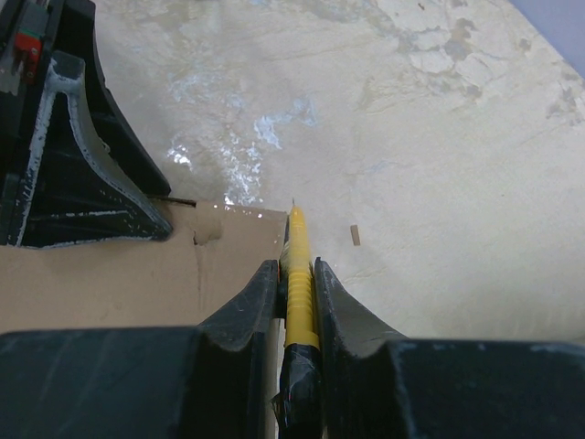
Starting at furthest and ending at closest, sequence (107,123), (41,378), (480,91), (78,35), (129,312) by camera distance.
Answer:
(480,91), (129,312), (107,123), (78,35), (41,378)

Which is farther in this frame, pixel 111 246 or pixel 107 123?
pixel 111 246

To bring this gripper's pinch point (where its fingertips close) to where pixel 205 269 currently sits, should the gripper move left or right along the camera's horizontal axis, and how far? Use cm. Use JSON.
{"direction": "left", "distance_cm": 5.9}

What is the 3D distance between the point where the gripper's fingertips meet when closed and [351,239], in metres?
0.17

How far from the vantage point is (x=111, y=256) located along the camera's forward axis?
0.23 m

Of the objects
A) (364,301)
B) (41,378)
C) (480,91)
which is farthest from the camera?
(480,91)

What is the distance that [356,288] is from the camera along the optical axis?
30.4cm

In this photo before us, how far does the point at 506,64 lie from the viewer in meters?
0.35

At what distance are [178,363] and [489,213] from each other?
34.9cm

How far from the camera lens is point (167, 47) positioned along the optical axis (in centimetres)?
31.3

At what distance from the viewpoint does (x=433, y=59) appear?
0.34m

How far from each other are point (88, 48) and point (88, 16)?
0.54 inches

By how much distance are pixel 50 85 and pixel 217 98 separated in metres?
0.20

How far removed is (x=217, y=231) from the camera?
23.5cm

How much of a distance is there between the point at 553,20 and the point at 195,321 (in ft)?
1.40

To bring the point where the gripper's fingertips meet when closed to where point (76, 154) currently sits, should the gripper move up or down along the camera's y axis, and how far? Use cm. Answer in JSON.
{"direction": "up", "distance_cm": 4.9}

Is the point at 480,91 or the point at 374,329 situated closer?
the point at 374,329

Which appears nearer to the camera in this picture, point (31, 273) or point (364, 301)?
point (31, 273)

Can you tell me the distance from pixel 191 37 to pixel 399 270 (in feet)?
0.90

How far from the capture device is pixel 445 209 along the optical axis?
0.32 metres

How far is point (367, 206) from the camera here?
31.5cm

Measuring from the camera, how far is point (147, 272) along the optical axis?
0.23 metres

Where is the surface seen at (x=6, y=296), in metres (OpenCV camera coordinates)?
(-0.176, 0.043, 0.214)

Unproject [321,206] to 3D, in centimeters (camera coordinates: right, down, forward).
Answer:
(1.8, -1.6, 31.0)

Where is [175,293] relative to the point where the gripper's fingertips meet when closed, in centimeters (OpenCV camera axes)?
(-7.7, 2.5, 7.8)

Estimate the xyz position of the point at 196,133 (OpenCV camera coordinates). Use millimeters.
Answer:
(-88, -78, 306)

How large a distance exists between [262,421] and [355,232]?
244 millimetres
